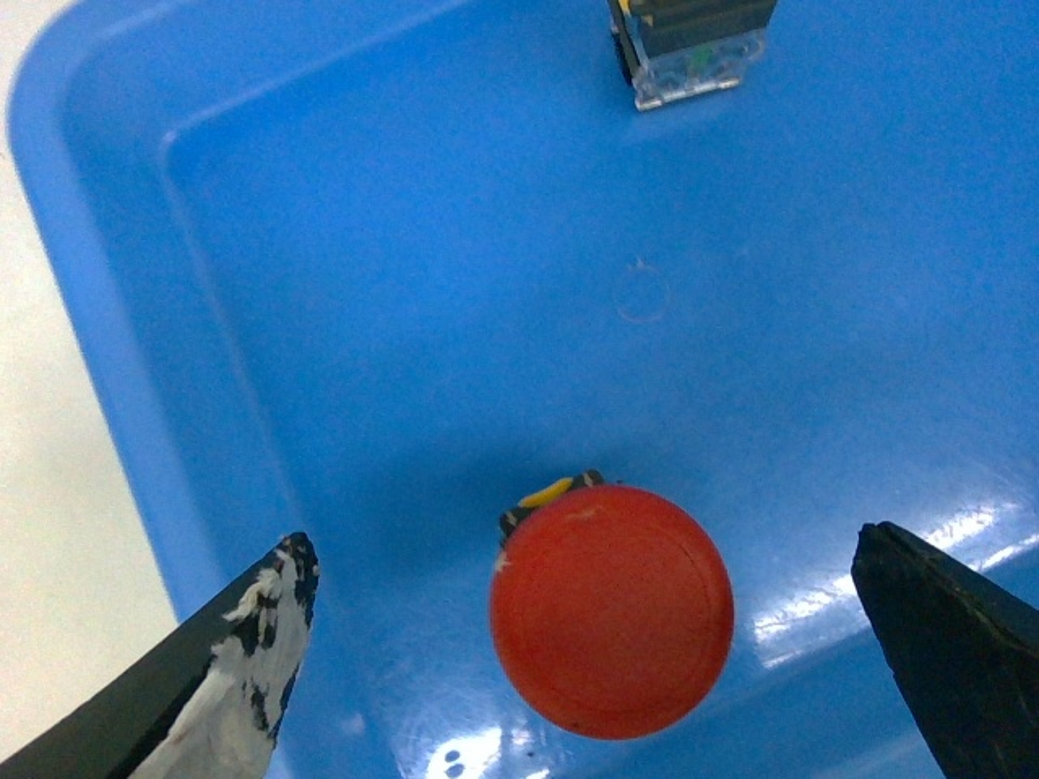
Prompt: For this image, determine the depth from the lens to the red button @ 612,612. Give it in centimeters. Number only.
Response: 10.0

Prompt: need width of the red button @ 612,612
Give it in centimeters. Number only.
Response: 3.8

